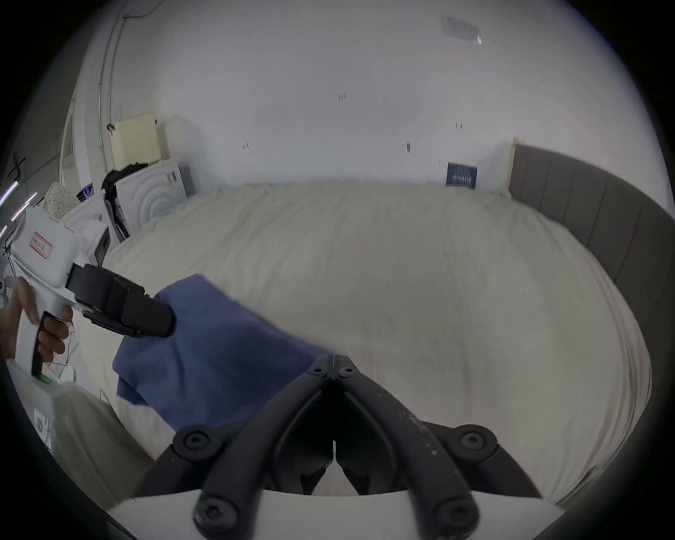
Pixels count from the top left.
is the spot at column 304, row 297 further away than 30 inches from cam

No

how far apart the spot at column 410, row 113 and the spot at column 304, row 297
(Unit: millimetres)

Close to 1045 millimetres.

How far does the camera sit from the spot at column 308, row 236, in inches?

Looks like 17.4 inches.

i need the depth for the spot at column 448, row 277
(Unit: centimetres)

I'd say 30.4 centimetres.

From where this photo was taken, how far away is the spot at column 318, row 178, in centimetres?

Roughly 108.2 centimetres.

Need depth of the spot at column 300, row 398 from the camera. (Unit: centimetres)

6.7 centimetres, roughly.

